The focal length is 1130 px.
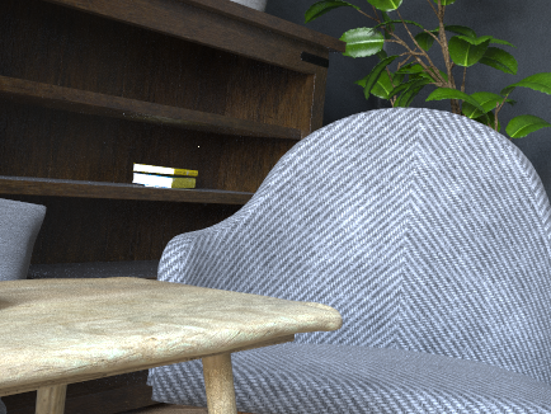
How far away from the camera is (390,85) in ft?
14.3

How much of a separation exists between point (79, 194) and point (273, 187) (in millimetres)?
1154

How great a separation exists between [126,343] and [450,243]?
1.10 meters

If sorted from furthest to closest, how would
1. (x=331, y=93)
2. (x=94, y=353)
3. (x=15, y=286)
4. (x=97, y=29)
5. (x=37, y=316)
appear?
(x=331, y=93), (x=97, y=29), (x=15, y=286), (x=37, y=316), (x=94, y=353)

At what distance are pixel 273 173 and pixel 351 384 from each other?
448mm

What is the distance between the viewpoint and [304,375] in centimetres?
155

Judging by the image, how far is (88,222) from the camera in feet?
11.4

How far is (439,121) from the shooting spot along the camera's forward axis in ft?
6.21

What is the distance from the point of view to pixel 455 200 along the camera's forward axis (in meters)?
1.85

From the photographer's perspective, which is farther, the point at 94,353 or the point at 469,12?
the point at 469,12

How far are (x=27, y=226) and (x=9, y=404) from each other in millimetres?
912

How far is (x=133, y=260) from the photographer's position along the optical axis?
3688 mm

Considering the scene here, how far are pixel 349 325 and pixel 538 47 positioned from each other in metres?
3.35

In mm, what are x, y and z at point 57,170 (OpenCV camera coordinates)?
(-621, -107, 3337)

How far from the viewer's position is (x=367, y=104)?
206 inches

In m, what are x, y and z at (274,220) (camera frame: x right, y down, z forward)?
(0.00, 0.02, 1.83)

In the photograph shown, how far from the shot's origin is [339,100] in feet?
16.3

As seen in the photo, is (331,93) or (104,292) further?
(331,93)

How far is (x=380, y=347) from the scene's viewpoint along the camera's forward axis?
1874 mm

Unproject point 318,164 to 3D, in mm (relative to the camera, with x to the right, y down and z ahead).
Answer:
(71, -70, 1870)

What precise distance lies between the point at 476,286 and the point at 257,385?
1.47ft

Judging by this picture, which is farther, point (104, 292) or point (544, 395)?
point (544, 395)

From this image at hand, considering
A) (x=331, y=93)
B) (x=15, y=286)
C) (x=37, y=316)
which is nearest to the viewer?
(x=37, y=316)
